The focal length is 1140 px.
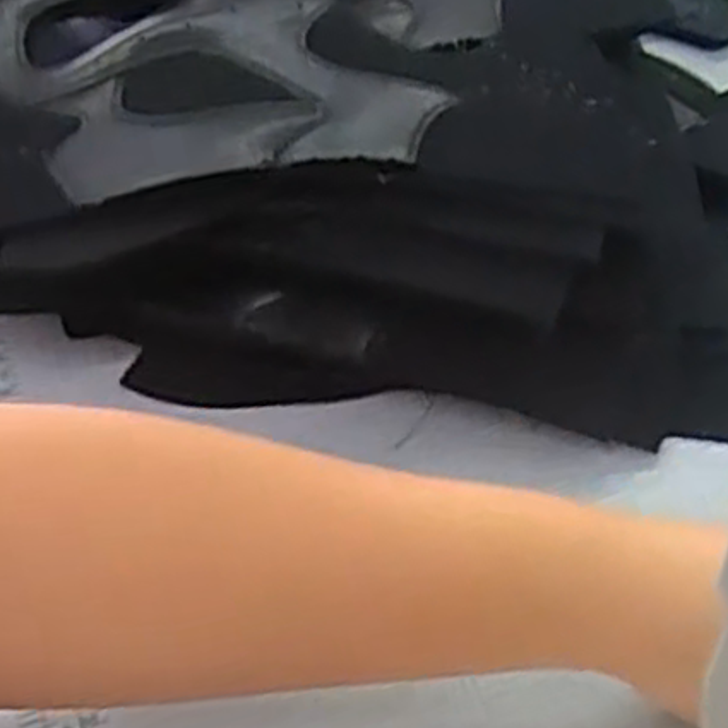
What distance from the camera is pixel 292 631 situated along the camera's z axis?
1.028 ft

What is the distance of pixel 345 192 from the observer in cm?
40.8

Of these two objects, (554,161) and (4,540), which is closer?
(4,540)

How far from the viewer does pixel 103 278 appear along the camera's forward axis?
1.359 feet

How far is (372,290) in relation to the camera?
413 mm

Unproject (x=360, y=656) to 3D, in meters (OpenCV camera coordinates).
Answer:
(0.000, 0.081, 0.317)

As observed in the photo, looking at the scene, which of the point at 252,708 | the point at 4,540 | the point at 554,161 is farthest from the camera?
the point at 554,161

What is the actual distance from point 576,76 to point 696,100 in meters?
0.12

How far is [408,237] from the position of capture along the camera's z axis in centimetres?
40.8

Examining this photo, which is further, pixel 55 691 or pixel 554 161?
pixel 554 161

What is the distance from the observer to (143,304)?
43.2cm

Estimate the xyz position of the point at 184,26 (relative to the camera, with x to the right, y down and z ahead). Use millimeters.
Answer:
(-66, -128, 446)

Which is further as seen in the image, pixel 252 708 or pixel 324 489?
pixel 252 708

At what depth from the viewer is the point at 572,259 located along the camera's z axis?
0.42m

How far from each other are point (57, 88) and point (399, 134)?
0.422 feet

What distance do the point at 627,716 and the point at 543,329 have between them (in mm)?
139

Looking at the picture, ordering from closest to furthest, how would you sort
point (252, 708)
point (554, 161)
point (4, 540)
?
1. point (4, 540)
2. point (252, 708)
3. point (554, 161)

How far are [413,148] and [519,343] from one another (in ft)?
0.26

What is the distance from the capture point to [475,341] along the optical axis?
42.4cm

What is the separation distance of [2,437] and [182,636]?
69 millimetres

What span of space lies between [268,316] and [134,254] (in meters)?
0.05

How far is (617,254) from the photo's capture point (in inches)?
16.83

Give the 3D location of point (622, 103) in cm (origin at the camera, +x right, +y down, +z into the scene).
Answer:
(10.7, -10.7, 46.3)
